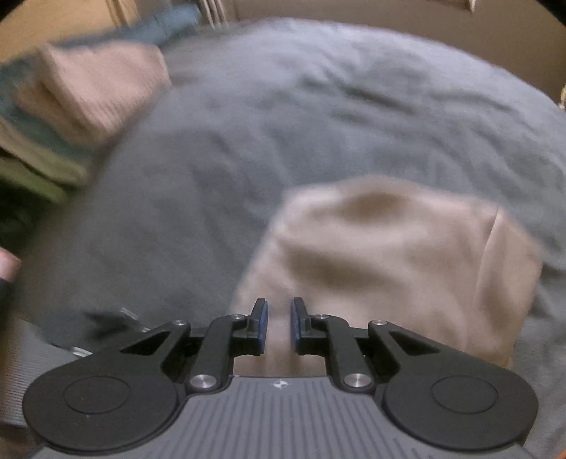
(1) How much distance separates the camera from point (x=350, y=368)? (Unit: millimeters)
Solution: Its depth is about 64 millimeters.
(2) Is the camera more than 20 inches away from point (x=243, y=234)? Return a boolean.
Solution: false
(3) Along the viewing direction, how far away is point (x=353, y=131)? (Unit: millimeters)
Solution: Somewhere near 320 millimeters.
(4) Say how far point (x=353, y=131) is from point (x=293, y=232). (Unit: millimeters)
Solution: 222 millimeters
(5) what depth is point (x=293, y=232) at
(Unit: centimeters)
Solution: Roughly 17.4 centimeters from the viewpoint.
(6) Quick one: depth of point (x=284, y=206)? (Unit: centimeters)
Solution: About 26.8 centimeters from the camera.
